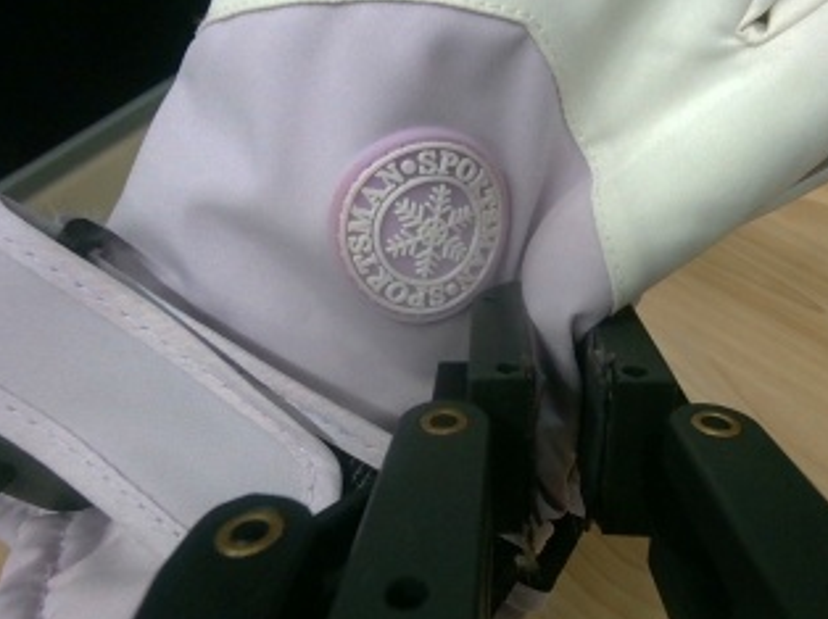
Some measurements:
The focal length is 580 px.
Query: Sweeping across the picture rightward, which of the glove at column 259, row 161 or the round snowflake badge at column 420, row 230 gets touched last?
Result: the round snowflake badge
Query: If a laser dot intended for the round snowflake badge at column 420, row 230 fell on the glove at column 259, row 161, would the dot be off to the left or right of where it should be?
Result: left
